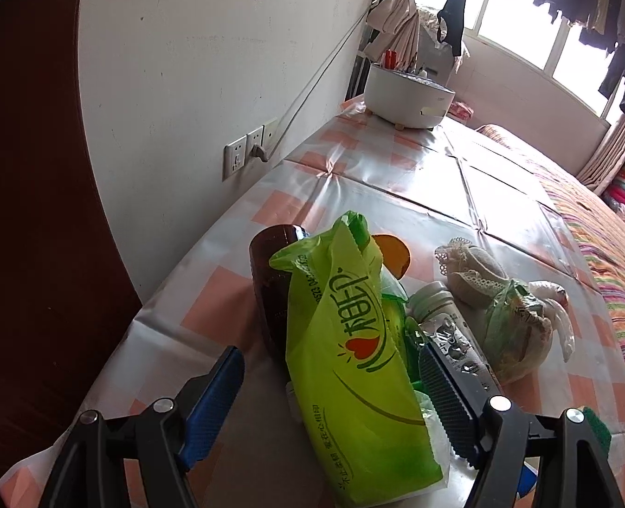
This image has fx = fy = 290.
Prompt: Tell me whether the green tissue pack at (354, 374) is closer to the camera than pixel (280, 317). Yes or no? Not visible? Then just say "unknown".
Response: Yes.

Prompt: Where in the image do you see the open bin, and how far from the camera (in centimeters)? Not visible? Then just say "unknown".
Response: unknown

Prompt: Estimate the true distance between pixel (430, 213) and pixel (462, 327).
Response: 18.4 cm.

